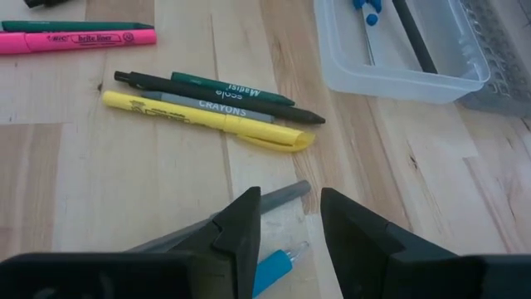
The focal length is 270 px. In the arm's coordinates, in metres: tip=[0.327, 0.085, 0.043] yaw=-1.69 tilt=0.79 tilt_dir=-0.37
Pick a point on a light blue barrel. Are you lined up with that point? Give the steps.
Light blue barrel: at (274, 266)
Going straight down, the gripper lands at: (259, 220)
Gap right in the picture ~ 0.007 m
Gap up in the picture ~ -0.025 m
Picture right, in the arm's axes = (cos(yaw), sin(yaw)) = (cos(-1.69), sin(-1.69)) = (-0.119, -0.993)
Picture up, in the arm's axes = (-sin(yaw), cos(yaw)) = (0.993, -0.119)
Move = gap right * picture right + gap up * picture up = 0.007 * (-0.119, -0.993) + (-0.025) * (0.993, -0.119) = (-0.026, -0.004) m
Goal = tip + move = (0.327, 0.085) + (-0.026, -0.004) = (0.301, 0.081) m
Length of the move = sqrt((-0.026)**2 + (-0.004)**2) = 0.026 m
Lined up (within 0.02 m)? 0.026 >= 0.02, so no
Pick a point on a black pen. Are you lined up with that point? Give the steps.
Black pen: at (211, 95)
Going straight down, the gripper lands at: (259, 220)
Gap right in the picture ~ -0.036 m
Gap up in the picture ~ 0.079 m
Picture right, in the arm's axes = (cos(yaw), sin(yaw)) = (cos(-1.69), sin(-1.69)) = (-0.119, -0.993)
Picture up, in the arm's axes = (-sin(yaw), cos(yaw)) = (0.993, -0.119)
Move = gap right * picture right + gap up * picture up = -0.036 * (-0.119, -0.993) + 0.079 * (0.993, -0.119) = (0.083, 0.026) m
Goal = tip + move = (0.327, 0.085) + (0.083, 0.026) = (0.410, 0.111) m
Length of the move = sqrt(0.083**2 + 0.026**2) = 0.087 m
Lined up (within 0.02 m)? 0.087 >= 0.02, so no
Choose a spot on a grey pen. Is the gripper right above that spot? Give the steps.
Grey pen: at (284, 195)
Going straight down, the gripper lands at: (259, 220)
Gap right in the picture ~ 0.015 m
Gap up in the picture ~ 0.016 m
Picture right, in the arm's axes = (cos(yaw), sin(yaw)) = (cos(-1.69), sin(-1.69)) = (-0.119, -0.993)
Picture up, in the arm's axes = (-sin(yaw), cos(yaw)) = (0.993, -0.119)
Move = gap right * picture right + gap up * picture up = 0.015 * (-0.119, -0.993) + 0.016 * (0.993, -0.119) = (0.014, -0.017) m
Goal = tip + move = (0.327, 0.085) + (0.014, -0.017) = (0.341, 0.068) m
Length of the move = sqrt(0.014**2 + (-0.017)**2) = 0.022 m
Lined up (within 0.02 m)? 0.022 >= 0.02, so no
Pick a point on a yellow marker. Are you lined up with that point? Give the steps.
Yellow marker: at (208, 120)
Going straight down, the gripper lands at: (259, 220)
Gap right in the picture ~ -0.037 m
Gap up in the picture ~ 0.061 m
Picture right, in the arm's axes = (cos(yaw), sin(yaw)) = (cos(-1.69), sin(-1.69)) = (-0.119, -0.993)
Picture up, in the arm's axes = (-sin(yaw), cos(yaw)) = (0.993, -0.119)
Move = gap right * picture right + gap up * picture up = -0.037 * (-0.119, -0.993) + 0.061 * (0.993, -0.119) = (0.065, 0.029) m
Goal = tip + move = (0.327, 0.085) + (0.065, 0.029) = (0.392, 0.114) m
Length of the move = sqrt(0.065**2 + 0.029**2) = 0.071 m
Lined up (within 0.02 m)? 0.071 >= 0.02, so no
